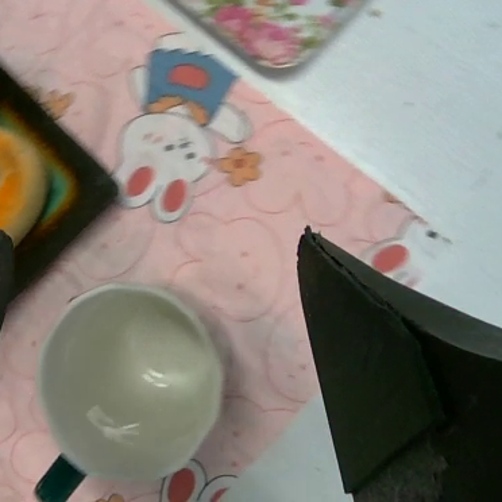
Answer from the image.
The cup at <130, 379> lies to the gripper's left.
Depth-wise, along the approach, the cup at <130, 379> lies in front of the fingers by 0.6 inches.
